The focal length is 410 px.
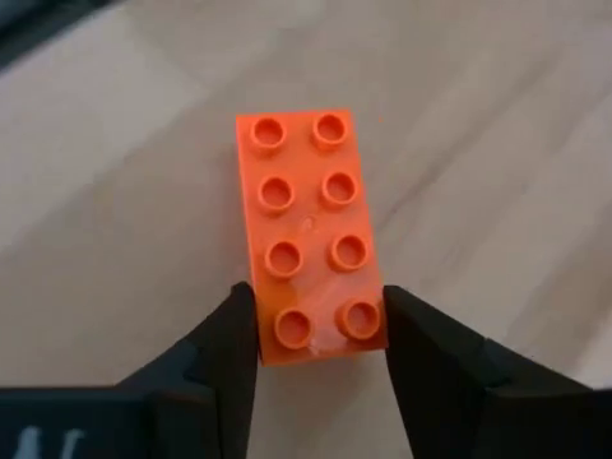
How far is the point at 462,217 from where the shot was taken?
0.133 metres

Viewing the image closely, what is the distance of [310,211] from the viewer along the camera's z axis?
9.8cm

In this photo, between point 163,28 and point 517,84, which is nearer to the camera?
point 163,28

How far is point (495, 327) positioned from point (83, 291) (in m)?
0.117

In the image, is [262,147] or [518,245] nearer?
[262,147]

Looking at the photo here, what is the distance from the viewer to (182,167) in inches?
4.65

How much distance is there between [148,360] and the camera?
0.339 ft

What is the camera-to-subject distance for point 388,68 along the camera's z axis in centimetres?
14.2

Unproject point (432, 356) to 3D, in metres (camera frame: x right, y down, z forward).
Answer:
(0.023, 0.023, 0.075)

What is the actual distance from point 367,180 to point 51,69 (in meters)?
0.101

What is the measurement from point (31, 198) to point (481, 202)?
13.4 centimetres

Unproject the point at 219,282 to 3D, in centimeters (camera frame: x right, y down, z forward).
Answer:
(-2.4, 1.5, 11.2)

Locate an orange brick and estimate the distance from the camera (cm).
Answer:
[310,230], 9.7 cm

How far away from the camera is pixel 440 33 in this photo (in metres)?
0.150

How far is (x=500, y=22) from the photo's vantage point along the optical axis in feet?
0.516

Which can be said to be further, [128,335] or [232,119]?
[232,119]

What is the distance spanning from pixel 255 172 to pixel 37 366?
0.073 metres

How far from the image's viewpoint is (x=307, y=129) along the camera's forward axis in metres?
0.102
